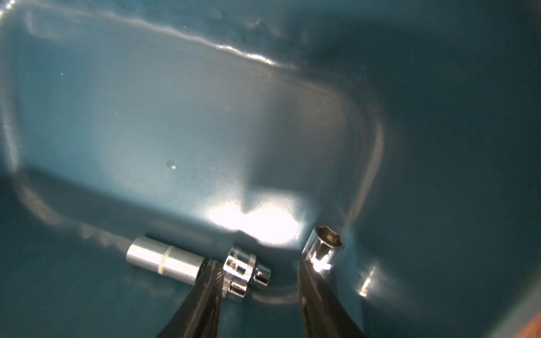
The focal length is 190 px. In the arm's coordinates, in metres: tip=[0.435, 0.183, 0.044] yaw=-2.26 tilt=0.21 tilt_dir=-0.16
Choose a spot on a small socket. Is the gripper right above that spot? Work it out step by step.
Small socket: pixel (243, 271)
Where the gripper would land: (269, 240)
Gap right in the image ≈ -0.015 m
Gap up in the image ≈ -0.013 m
Image right, in the arm's axes = (cos(yaw), sin(yaw)) = (cos(-2.26), sin(-2.26)) = (-0.636, -0.772)
Image up, in the arm's axes = (-sin(yaw), cos(yaw)) = (0.772, -0.636)
Move = gap right × image right + gap up × image up = -0.015 × (-0.636, -0.772) + (-0.013) × (0.772, -0.636) = (0.000, 0.020) m
New position = tip + move = (0.435, 0.183) + (0.000, 0.020) = (0.435, 0.203) m
Distance to move = √(0.000² + 0.020²) = 0.02000 m
Lined up (within 0.02 m)? 0.02000 ≥ 0.02, so no
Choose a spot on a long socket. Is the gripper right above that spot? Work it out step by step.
Long socket: pixel (165, 264)
Where the gripper would land: (269, 240)
Gap right in the image ≈ -0.065 m
Gap up in the image ≈ -0.015 m
Image right, in the arm's axes = (cos(yaw), sin(yaw)) = (cos(-2.26), sin(-2.26)) = (-0.636, -0.772)
Image up, in the arm's axes = (-sin(yaw), cos(yaw)) = (0.772, -0.636)
Move = gap right × image right + gap up × image up = -0.065 × (-0.636, -0.772) + (-0.015) × (0.772, -0.636) = (0.030, 0.060) m
New position = tip + move = (0.435, 0.183) + (0.030, 0.060) = (0.465, 0.243) m
Distance to move = √(0.030² + 0.060²) = 0.067 m
Lined up (within 0.02 m)? 0.067 ≥ 0.02, so no
